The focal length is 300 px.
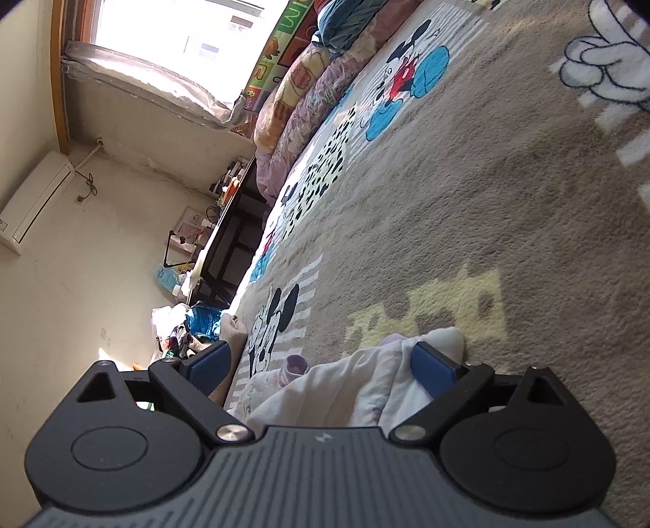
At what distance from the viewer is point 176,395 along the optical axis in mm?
67

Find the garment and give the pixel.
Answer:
[357, 390]

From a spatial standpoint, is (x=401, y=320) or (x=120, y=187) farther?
(x=120, y=187)

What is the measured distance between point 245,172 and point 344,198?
61.65 inches

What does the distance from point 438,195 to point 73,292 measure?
7.234 feet

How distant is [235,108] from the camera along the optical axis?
1408 mm

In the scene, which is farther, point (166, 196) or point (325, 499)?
point (166, 196)

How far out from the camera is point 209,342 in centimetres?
139.1

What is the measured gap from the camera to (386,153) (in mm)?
311

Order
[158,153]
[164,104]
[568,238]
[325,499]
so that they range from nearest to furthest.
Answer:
1. [325,499]
2. [568,238]
3. [164,104]
4. [158,153]

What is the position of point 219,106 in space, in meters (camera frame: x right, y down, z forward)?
(-0.559, -0.921, 1.418)

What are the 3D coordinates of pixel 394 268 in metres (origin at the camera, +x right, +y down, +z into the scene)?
(0.052, -0.004, 0.213)

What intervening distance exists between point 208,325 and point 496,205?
59.20 inches

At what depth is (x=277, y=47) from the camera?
1.153m

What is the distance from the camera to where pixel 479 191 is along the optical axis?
15.7 centimetres

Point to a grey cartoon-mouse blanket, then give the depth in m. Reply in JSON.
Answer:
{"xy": [467, 211], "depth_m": 0.161}

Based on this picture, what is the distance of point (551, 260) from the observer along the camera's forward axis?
100 mm

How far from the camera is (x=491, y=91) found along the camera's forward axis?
0.168 m

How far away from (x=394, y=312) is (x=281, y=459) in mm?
158
